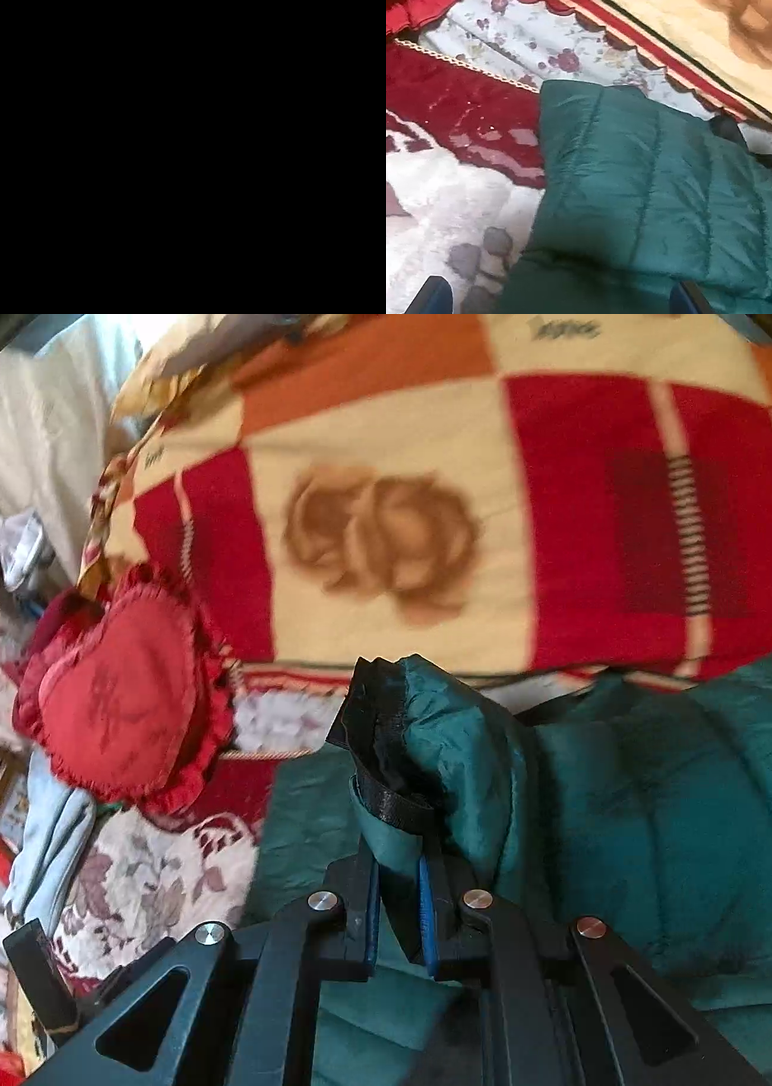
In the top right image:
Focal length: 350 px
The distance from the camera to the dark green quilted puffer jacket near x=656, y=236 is 20 cm.
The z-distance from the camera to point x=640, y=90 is 34 cm.
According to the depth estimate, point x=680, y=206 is 22 cm from the camera.
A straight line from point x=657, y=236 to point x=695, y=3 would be 27 cm long.
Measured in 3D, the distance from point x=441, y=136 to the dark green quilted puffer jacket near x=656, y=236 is 19 cm.
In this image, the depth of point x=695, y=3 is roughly 34 cm.
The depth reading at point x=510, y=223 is 23 cm.
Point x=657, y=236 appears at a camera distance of 20 cm.
